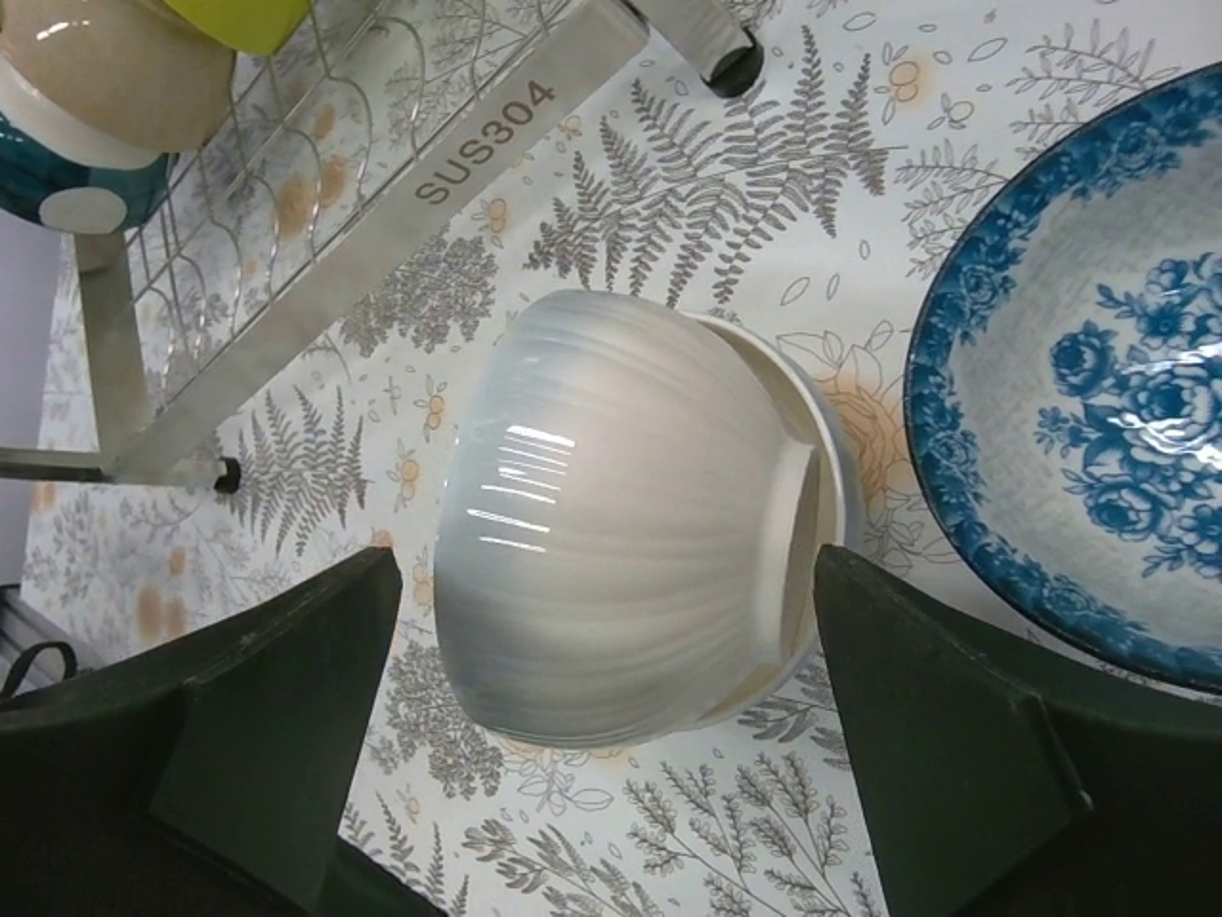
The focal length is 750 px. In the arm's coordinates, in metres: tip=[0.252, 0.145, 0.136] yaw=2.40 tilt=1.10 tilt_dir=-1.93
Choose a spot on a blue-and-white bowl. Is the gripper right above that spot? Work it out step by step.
Blue-and-white bowl: pixel (1062, 392)
Where the gripper would land: (604, 563)
Error right in the picture ≈ 0.072 m
Error up in the picture ≈ 0.041 m
Picture right, in the arm's axes = (cos(yaw), sin(yaw)) = (cos(2.40), sin(2.40)) = (-0.737, 0.675)
Picture up, in the arm's axes = (-sin(yaw), cos(yaw)) = (-0.675, -0.737)
Move = error right × picture right + error up × picture up = 0.072 × (-0.737, 0.675) + 0.041 × (-0.675, -0.737) = (-0.081, 0.018) m
New position = tip + move = (0.252, 0.145) + (-0.081, 0.018) = (0.171, 0.163) m
Distance to move = √((-0.081)² + 0.018²) = 0.083 m
Lined up (within 0.02 m)? 0.083 ≥ 0.02, so no
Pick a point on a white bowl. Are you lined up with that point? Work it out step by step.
White bowl: pixel (631, 478)
Where the gripper would land: (604, 563)
Error right in the picture ≈ 0.005 m
Error up in the picture ≈ 0.017 m
Picture right, in the arm's axes = (cos(yaw), sin(yaw)) = (cos(2.40), sin(2.40)) = (-0.737, 0.675)
Picture up, in the arm's axes = (-sin(yaw), cos(yaw)) = (-0.675, -0.737)
Move = error right × picture right + error up × picture up = 0.005 × (-0.737, 0.675) + 0.017 × (-0.675, -0.737) = (-0.015, -0.009) m
New position = tip + move = (0.252, 0.145) + (-0.015, -0.009) = (0.237, 0.136) m
Distance to move = √((-0.015)² + (-0.009)²) = 0.017 m
Lined up (within 0.02 m)? 0.017 < 0.02, so yes
